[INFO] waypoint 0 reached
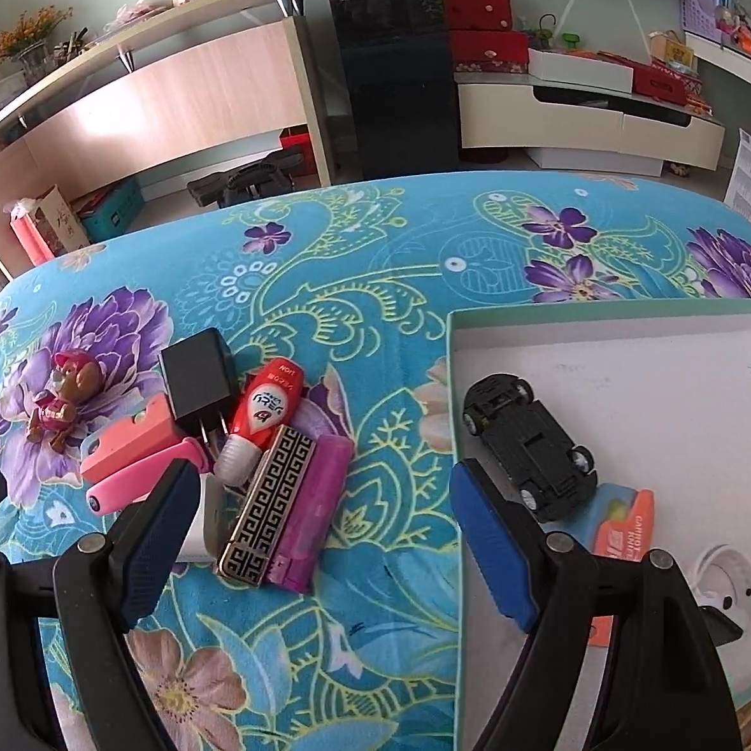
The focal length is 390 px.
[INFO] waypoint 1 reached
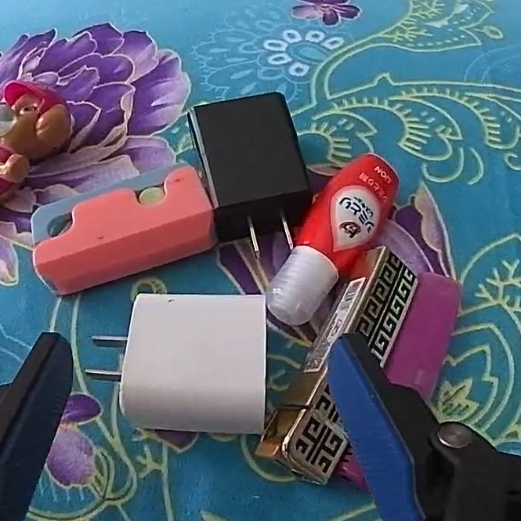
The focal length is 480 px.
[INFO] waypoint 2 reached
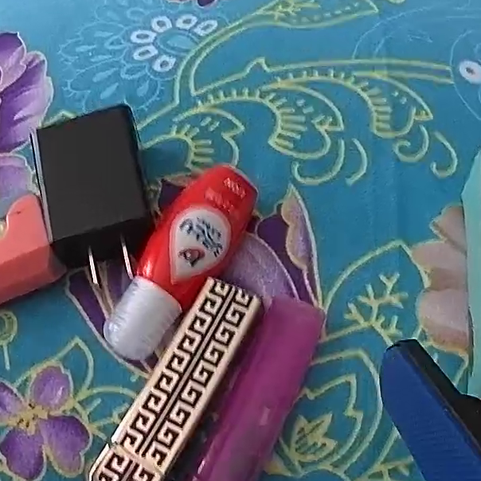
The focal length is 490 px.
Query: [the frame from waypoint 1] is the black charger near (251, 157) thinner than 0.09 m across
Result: Yes.
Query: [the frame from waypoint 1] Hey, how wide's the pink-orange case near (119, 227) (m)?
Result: Something like 0.034 m.
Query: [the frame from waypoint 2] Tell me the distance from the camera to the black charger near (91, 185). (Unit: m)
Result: It's roughly 0.172 m from the lens.
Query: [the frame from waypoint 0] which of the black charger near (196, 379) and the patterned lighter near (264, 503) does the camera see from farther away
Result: It would be the black charger.
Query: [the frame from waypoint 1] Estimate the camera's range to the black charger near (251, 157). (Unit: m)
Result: Approximately 0.180 m.
